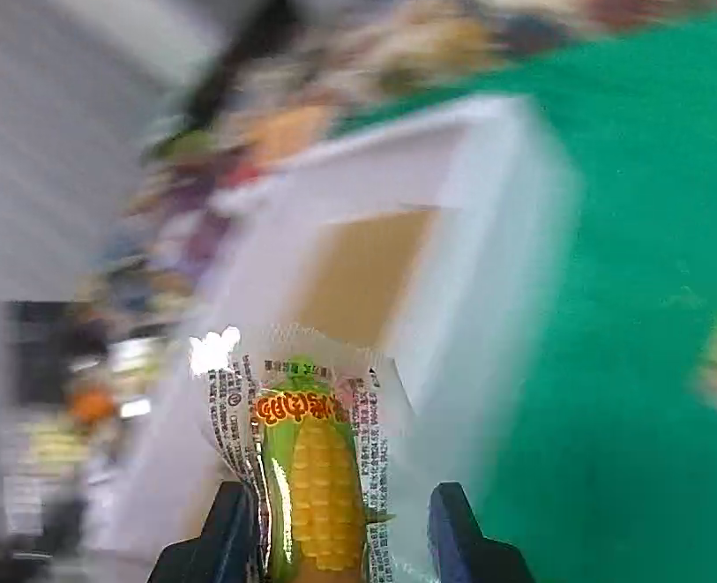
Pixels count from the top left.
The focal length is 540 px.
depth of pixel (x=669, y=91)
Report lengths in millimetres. 473mm
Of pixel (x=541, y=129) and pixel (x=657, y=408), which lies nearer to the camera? pixel (x=657, y=408)
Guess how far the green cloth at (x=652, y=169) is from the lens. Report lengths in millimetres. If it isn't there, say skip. 442mm
